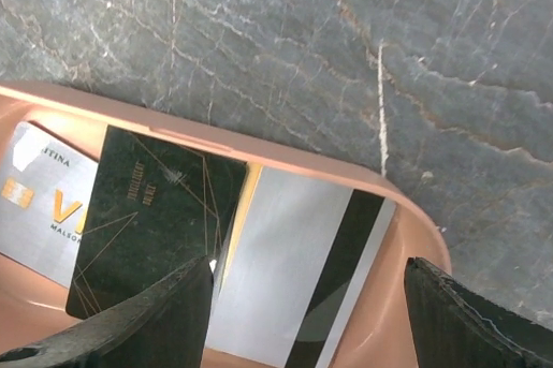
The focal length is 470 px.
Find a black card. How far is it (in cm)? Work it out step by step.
Position in the image: (168, 187)
Opposite edges: (86, 219), (217, 254)
Span in pixels = sqrt((217 - 86)^2 + (254 - 219)^2) = 136 px
Actual span: about 5.2 cm
Distance from the camera = focal length * actual span / span in pixels = 470 * 5.2 / 136 = 18.0 cm
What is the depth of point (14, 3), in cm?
16.6
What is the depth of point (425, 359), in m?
0.123
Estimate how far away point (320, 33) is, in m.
0.172
